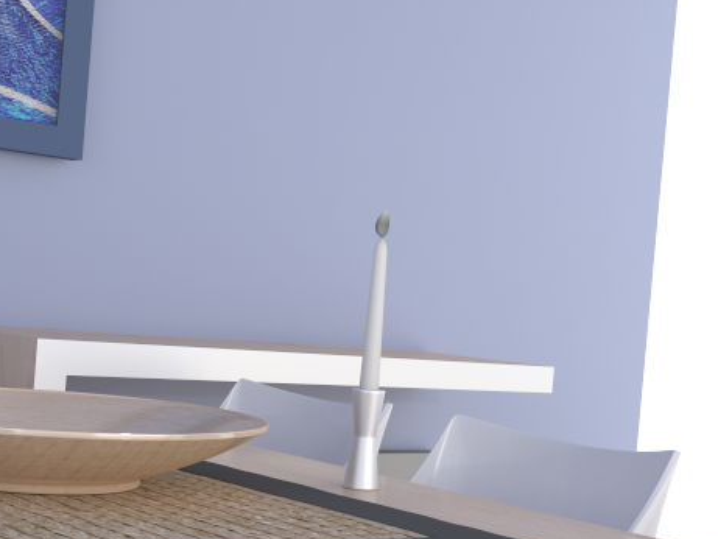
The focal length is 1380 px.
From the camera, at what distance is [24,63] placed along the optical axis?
111 inches

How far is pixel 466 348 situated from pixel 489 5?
91cm

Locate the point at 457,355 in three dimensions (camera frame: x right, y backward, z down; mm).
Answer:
(247, -3449, 217)

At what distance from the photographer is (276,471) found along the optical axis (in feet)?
5.94

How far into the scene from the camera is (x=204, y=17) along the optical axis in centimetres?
315

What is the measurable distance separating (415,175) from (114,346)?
48.9 inches

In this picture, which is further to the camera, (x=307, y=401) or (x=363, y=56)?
(x=363, y=56)

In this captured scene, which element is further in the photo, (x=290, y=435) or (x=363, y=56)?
(x=363, y=56)

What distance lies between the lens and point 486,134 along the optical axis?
3.69 m

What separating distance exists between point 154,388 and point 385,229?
1494 mm

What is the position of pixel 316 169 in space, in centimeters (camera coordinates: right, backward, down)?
(-10, -335, -24)

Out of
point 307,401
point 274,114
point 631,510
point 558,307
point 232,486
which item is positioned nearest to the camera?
point 232,486

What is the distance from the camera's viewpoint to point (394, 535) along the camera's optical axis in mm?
1361

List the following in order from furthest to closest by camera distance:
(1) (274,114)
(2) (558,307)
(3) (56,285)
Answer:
(2) (558,307) > (1) (274,114) > (3) (56,285)

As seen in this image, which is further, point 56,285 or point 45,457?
point 56,285

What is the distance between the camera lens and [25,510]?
134cm

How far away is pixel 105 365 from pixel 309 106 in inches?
41.5

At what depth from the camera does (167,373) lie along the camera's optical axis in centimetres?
258

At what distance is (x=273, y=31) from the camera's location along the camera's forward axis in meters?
3.26

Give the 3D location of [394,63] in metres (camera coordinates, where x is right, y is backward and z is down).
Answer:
(0.09, -3.49, -0.51)

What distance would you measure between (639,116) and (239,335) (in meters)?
1.52

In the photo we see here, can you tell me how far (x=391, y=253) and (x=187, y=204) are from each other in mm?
603

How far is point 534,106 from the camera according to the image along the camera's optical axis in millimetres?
3801
